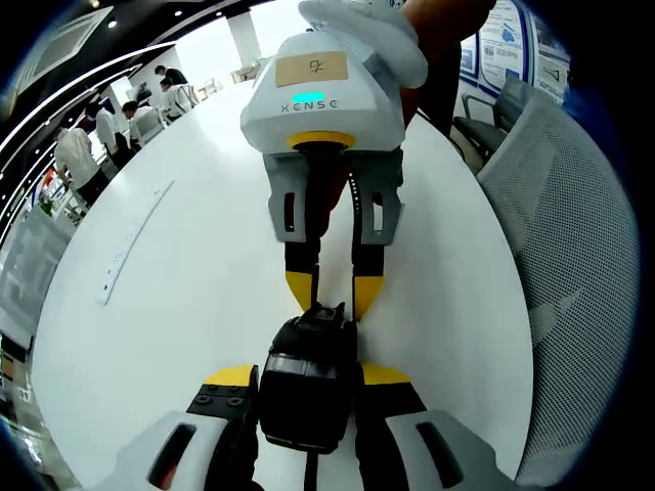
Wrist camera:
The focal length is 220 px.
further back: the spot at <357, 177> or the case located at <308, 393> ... the spot at <357, 177>
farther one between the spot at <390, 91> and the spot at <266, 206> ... the spot at <266, 206>
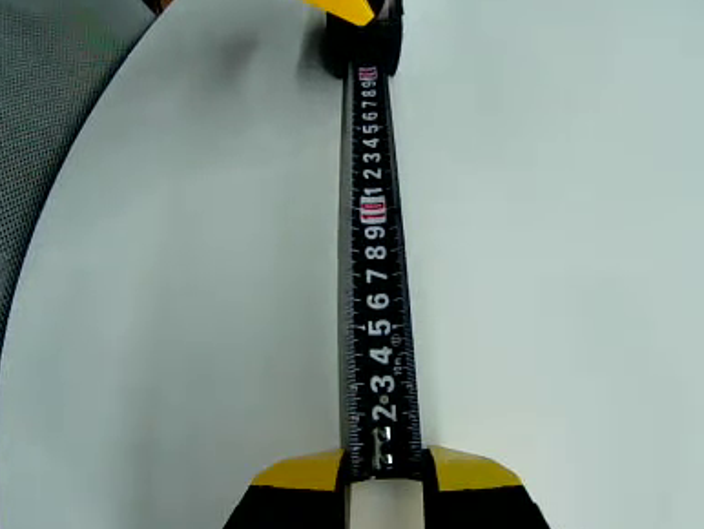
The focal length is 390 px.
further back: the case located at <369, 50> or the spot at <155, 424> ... the case located at <369, 50>
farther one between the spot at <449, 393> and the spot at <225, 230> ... the spot at <225, 230>
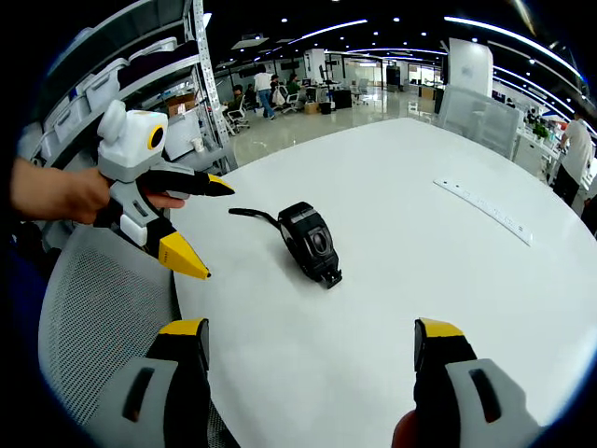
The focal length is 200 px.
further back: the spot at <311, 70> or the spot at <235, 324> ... the spot at <311, 70>
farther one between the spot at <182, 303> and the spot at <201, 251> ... the spot at <201, 251>
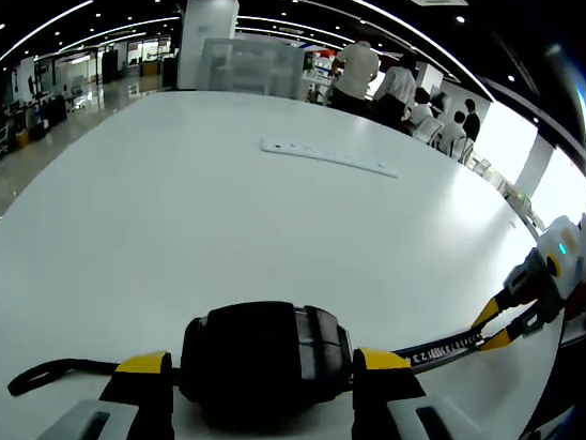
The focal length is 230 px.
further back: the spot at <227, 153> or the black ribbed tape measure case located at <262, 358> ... the spot at <227, 153>
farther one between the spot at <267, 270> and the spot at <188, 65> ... the spot at <188, 65>
